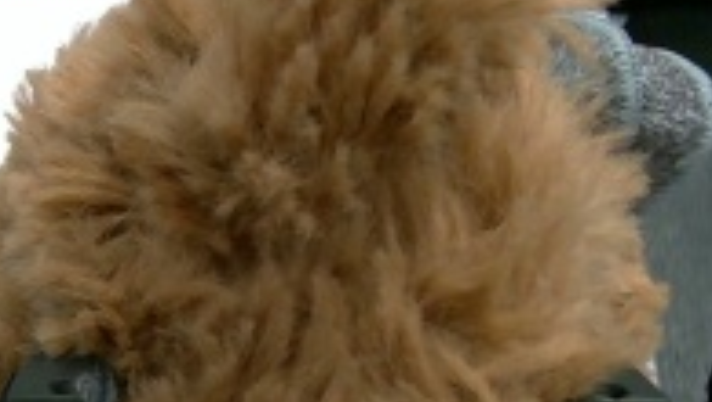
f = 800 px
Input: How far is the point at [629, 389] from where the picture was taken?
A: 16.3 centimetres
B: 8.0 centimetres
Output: B: 8.0 centimetres
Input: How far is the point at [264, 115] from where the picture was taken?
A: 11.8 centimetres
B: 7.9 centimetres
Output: B: 7.9 centimetres
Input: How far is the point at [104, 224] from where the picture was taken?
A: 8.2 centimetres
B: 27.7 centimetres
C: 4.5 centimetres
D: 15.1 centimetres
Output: A: 8.2 centimetres
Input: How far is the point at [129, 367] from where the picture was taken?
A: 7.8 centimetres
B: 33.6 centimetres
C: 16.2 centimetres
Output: A: 7.8 centimetres
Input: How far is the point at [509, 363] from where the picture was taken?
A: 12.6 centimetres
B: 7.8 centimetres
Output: B: 7.8 centimetres
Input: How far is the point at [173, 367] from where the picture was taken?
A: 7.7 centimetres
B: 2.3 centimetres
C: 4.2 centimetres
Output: A: 7.7 centimetres
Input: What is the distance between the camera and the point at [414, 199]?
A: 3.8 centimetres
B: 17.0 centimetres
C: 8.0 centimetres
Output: C: 8.0 centimetres
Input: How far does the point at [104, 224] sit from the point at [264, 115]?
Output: 2.1 centimetres
